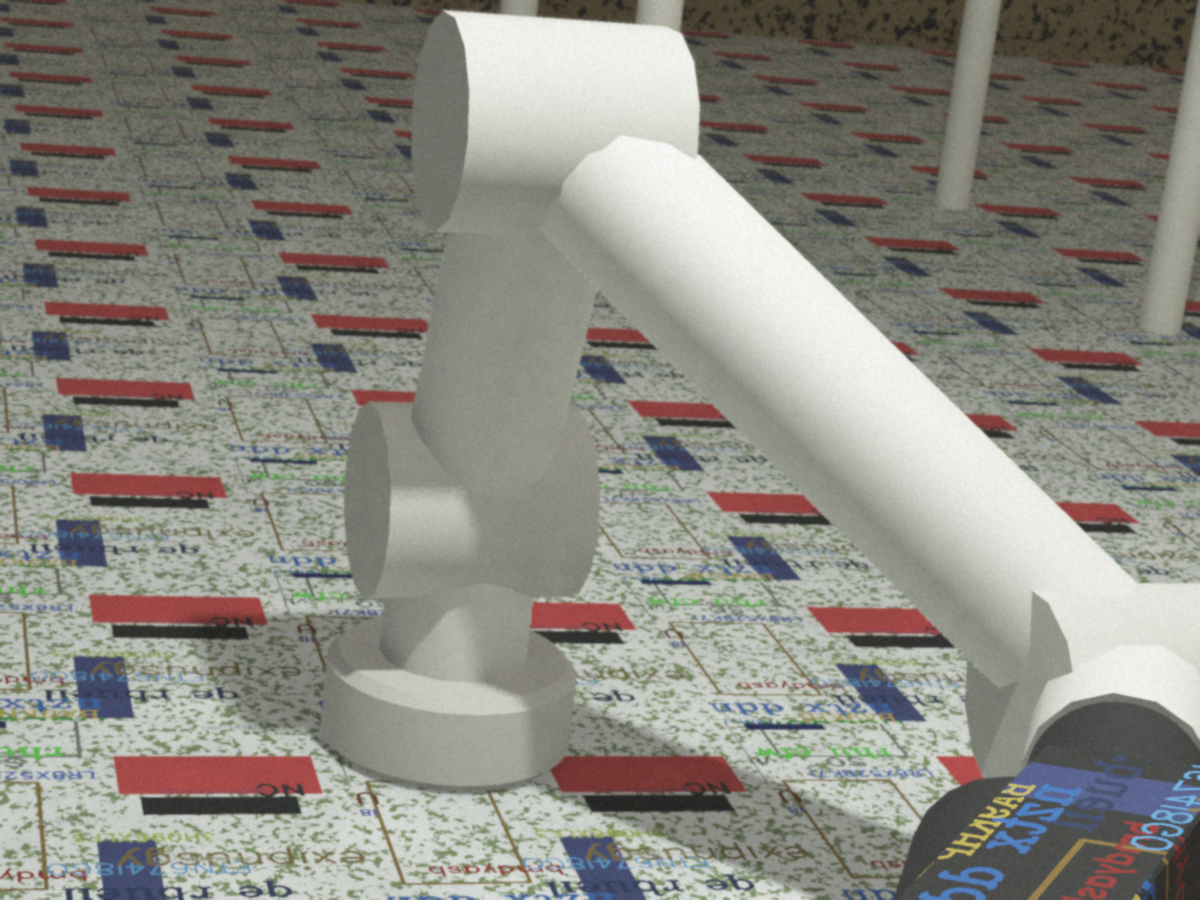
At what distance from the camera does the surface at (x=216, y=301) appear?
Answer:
About 58.2 inches
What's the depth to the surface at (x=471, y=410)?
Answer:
About 32.7 inches
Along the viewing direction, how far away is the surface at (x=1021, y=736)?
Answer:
About 29.2 inches
